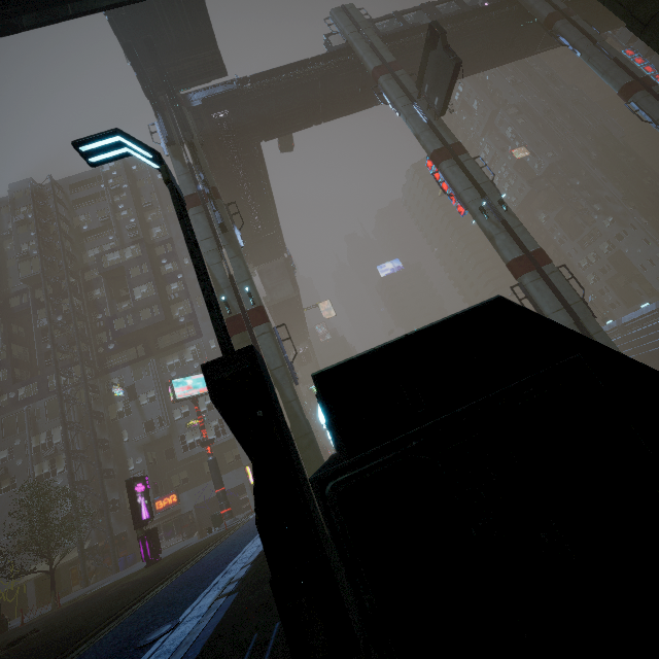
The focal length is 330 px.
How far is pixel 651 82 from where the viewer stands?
23391 mm

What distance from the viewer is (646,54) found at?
4038 cm

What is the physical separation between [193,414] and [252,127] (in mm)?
28585

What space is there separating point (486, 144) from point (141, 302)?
71787mm

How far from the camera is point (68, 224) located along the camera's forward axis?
1706 inches

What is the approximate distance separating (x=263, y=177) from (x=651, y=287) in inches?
2553

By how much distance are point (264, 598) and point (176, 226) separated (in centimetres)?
4616

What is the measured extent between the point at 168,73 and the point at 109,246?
27.5 m

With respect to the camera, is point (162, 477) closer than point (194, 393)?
No

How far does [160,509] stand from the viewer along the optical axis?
31828 millimetres

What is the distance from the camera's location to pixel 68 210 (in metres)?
44.7

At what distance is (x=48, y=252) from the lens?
138ft

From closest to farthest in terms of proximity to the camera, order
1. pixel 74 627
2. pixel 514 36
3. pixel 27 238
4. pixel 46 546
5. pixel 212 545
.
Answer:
1. pixel 74 627
2. pixel 212 545
3. pixel 46 546
4. pixel 514 36
5. pixel 27 238

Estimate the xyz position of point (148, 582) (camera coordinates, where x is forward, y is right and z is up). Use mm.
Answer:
(13727, -7528, -10531)

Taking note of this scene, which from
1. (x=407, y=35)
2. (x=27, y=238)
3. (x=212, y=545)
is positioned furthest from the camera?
(x=27, y=238)

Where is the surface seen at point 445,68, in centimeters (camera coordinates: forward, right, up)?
(1967, 692, 1558)

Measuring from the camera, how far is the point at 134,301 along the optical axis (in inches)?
1485

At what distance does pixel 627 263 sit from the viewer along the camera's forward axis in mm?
56906

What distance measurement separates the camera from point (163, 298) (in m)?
39.5

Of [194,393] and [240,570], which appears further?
[194,393]

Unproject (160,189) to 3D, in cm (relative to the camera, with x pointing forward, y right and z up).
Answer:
(4566, -2347, 1933)

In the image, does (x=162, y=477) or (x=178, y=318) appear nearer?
(x=162, y=477)

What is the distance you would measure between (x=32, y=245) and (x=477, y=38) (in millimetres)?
54310
